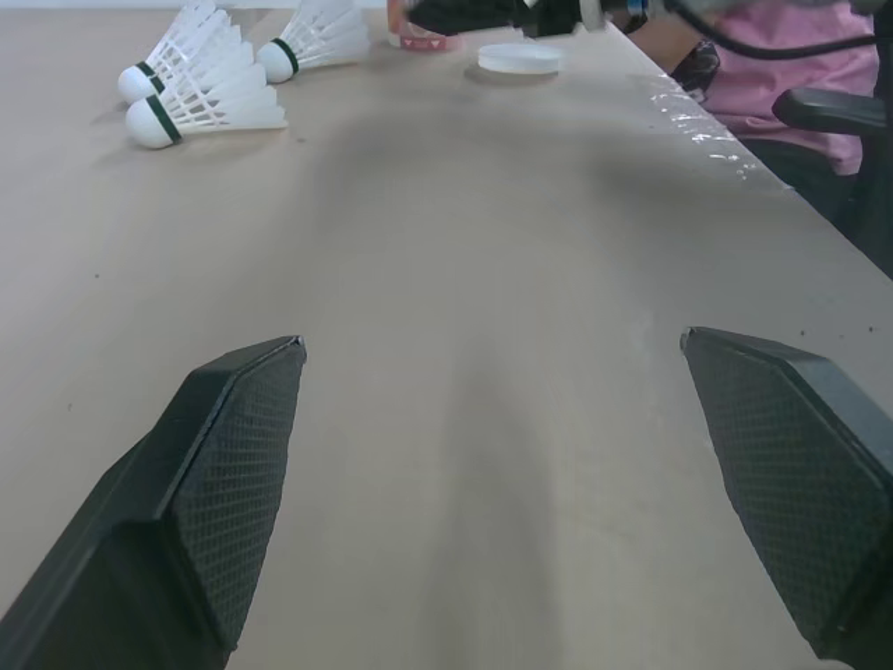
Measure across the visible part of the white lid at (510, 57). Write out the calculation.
Actual span ~ 6.9 cm
Edge pixels: (479, 57), (564, 57)
Span in pixels = 564 - 479 = 85 px
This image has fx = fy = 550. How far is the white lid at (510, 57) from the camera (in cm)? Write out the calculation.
Distance = focal length * actual span / span in pixels = 550 * 6.9 / 85 = 44.6 cm
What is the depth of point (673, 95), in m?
0.395
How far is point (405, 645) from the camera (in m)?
0.116
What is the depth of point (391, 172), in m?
0.284
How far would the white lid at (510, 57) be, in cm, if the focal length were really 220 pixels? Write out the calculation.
Distance = focal length * actual span / span in pixels = 220 * 6.9 / 85 = 17.9 cm
